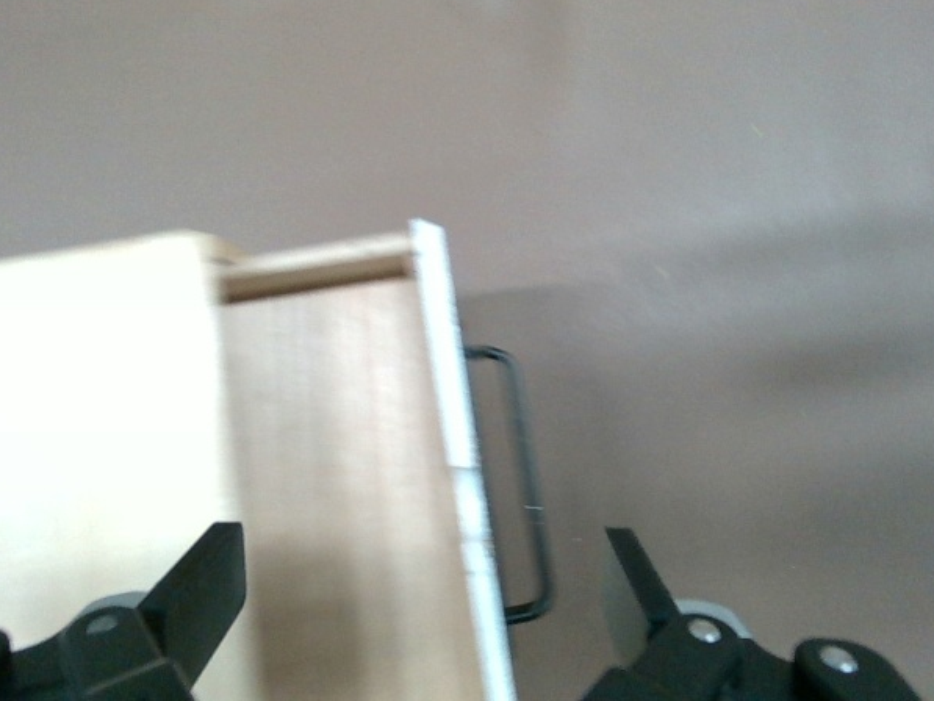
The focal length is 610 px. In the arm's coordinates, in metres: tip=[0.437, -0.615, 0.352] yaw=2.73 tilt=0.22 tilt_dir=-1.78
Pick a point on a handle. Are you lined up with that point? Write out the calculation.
Handle: pixel (529, 482)
Spot straight below the gripper: (455, 491)
Offset right in the image ≈ 0.050 m
Offset up in the image ≈ -0.020 m
Image right, in the arm's axes = (cos(yaw), sin(yaw)) = (cos(2.73), sin(2.73)) = (-0.916, 0.400)
Image up, in the arm's axes = (-sin(yaw), cos(yaw)) = (-0.400, -0.916)
Move = offset right × image right + offset up × image up = 0.050 × (-0.916, 0.400) + (-0.020) × (-0.400, -0.916) = (-0.038, 0.038) m
New position = tip + move = (0.437, -0.615) + (-0.038, 0.038) = (0.399, -0.577) m
Length of the move = √((-0.038)² + 0.038²) = 0.054 m
Lined up (within 0.02 m)? 0.054 ≥ 0.02, so no
